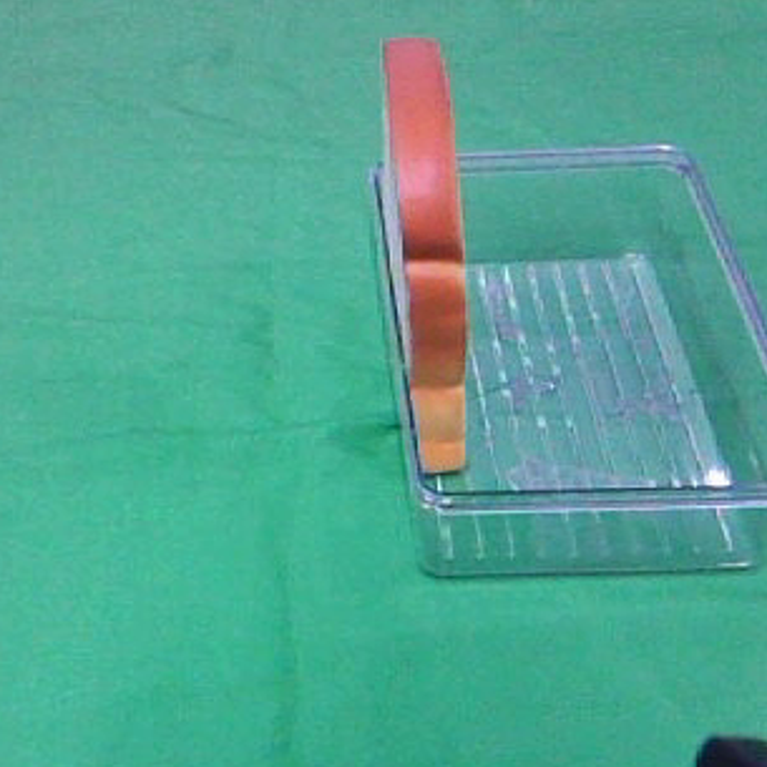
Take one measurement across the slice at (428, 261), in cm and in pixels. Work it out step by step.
True span ≈ 15.2 cm
Opposite edges: (411, 37), (444, 471)
Span in pixels = √((444 - 411)² + (471 - 37)²) = 435 px
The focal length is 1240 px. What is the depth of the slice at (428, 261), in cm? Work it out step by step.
Depth = focal length × true span / span in pixels = 1240 × 15.2 / 435 = 43.3 cm
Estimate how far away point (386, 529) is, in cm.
45.8
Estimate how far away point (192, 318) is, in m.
0.538
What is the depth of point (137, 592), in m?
0.445
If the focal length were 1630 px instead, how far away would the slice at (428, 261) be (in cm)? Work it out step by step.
Depth = focal length × true span / span in pixels = 1630 × 15.2 / 435 = 57.0 cm
